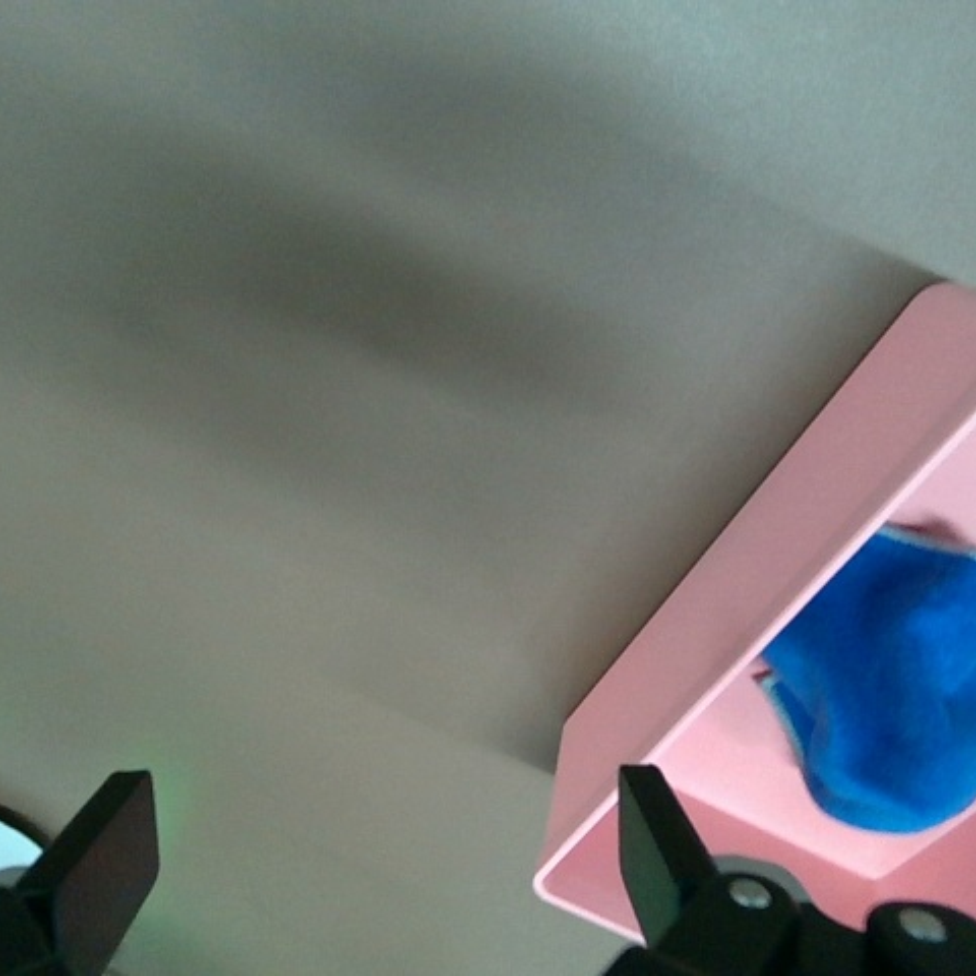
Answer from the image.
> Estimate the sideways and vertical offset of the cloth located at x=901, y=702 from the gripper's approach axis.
right by 0.230 metres; down by 0.064 metres
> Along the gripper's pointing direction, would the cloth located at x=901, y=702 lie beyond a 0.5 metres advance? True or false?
false
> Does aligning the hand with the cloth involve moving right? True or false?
true
